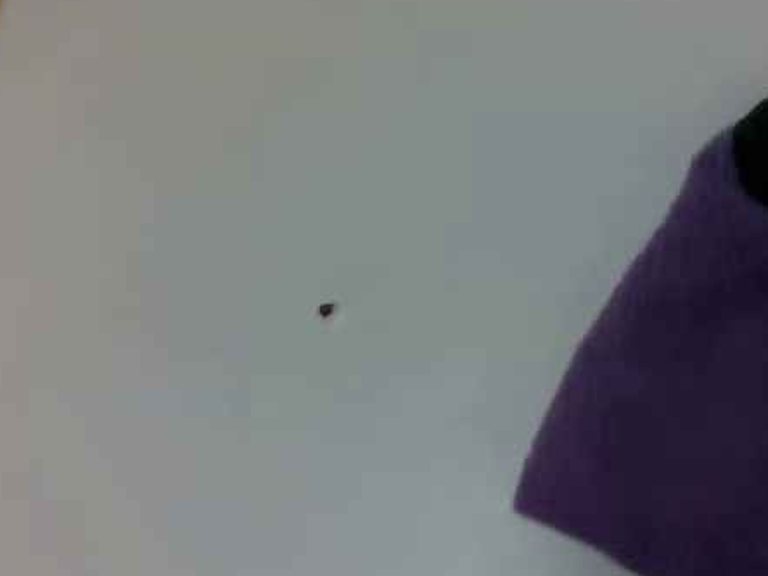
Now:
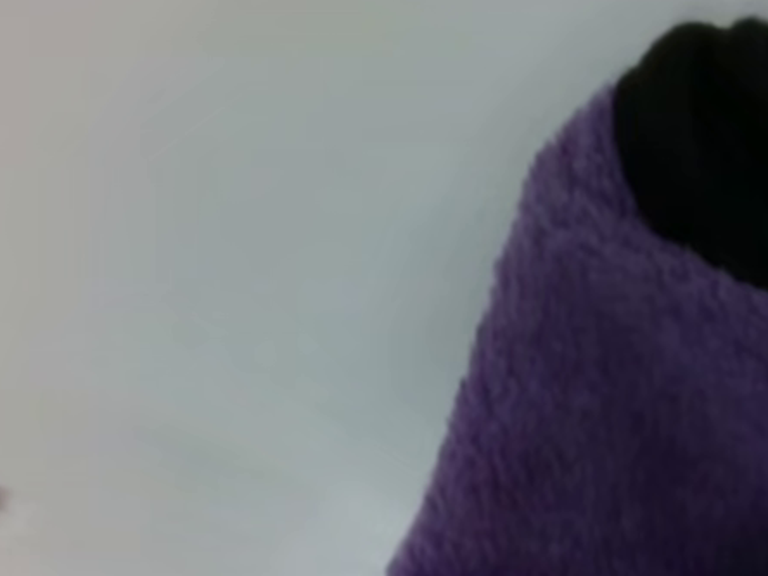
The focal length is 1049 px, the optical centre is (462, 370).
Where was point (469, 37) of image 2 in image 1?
[510, 75]
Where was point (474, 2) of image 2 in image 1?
[510, 58]
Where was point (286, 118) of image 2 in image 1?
[427, 126]
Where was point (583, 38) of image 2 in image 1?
[565, 67]
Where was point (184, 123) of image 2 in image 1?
[379, 135]
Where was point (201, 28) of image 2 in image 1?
[383, 89]
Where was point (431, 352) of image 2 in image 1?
[508, 227]
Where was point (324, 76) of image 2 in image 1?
[443, 103]
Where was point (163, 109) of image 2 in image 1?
[368, 130]
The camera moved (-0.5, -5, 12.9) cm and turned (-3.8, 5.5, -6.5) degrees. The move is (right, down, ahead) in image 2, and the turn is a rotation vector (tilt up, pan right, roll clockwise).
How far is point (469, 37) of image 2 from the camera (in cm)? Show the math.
Same point in image 1: (510, 75)
Lens distortion: small
With the camera's turn undone = (510, 75) rotated by (3.8, -5.5, 6.5) degrees = (447, 1)
Disparity in y = 1 − 37 = -36 px
Pixels from centre = 1 − 370 = -369 px
Depth = (focal length × move down − pixels from centre × move ahead) ÷ disparity = (1049 × (-5) − (-369) × 12.9) ÷ (-36) = (-5245 − (-4760.1)) ÷ (-36) = -484.9 ÷ (-36) = 13.5 cm
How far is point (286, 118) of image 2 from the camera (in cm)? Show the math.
Same point in image 1: (427, 126)
Lens distortion: small
With the camera's turn undone = (427, 126) rotated by (3.8, -5.5, 6.5) degrees = (357, 41)
Disparity in y = 41 − 118 = -77 px
Pixels from centre = 41 − 370 = -329 px
Depth = (focal length × move down − pixels from centre × move ahead) ÷ disparity = (1049 × (-5) − (-329) × 12.9) ÷ (-77) = (-5245 − (-4244.1)) ÷ (-77) = -1000.9 ÷ (-77) = 13.0 cm
